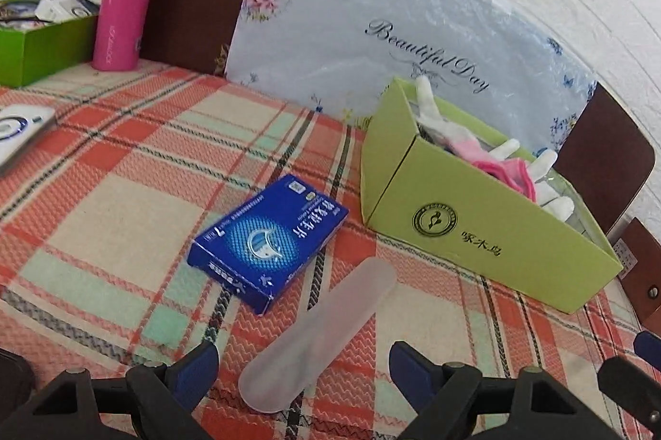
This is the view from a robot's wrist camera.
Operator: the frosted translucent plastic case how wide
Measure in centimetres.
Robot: Probably around 3.2 centimetres.
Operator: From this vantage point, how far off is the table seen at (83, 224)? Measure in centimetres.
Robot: It's about 18.5 centimetres away.
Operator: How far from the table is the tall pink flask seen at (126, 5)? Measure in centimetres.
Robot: My estimate is 31.7 centimetres.
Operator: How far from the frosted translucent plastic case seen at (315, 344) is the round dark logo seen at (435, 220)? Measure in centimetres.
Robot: It comes to 14.0 centimetres.
